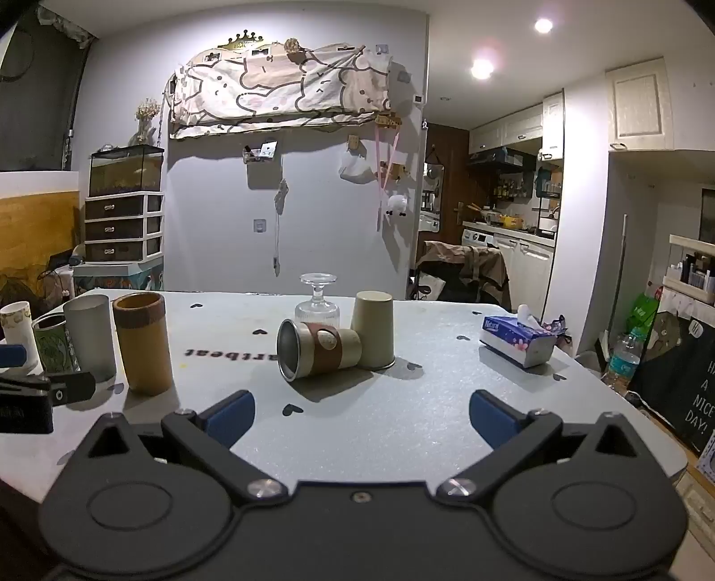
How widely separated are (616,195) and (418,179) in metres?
1.11

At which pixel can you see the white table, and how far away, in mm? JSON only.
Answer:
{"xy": [402, 411], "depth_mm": 387}

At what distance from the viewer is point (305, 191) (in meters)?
1.28

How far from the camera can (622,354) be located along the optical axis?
1290 mm

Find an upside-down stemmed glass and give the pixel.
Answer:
[317, 301]

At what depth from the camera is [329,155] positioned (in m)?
1.24

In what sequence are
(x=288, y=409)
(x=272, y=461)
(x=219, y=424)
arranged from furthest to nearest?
(x=288, y=409) > (x=272, y=461) > (x=219, y=424)

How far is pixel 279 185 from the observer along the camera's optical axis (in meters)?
1.26

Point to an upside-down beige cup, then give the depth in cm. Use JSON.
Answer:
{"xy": [372, 330], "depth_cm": 47.6}

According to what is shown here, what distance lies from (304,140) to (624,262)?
174.7 centimetres

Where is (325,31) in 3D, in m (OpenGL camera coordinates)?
(-0.174, 1.210, -1.056)

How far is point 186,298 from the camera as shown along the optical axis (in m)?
0.72

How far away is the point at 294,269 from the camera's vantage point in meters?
1.38

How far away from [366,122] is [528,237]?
150.1cm

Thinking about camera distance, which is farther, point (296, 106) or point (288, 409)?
point (296, 106)

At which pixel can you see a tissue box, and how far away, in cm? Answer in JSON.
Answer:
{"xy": [518, 341], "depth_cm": 50.9}

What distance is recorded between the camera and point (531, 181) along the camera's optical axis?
2654 millimetres

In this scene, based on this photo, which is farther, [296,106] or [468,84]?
[468,84]

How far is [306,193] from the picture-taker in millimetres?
1285

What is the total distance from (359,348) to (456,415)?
0.16 m

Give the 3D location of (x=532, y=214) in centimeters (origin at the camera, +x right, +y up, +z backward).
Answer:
(152.0, 87.3, -266.8)

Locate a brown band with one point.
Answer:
(319, 351)
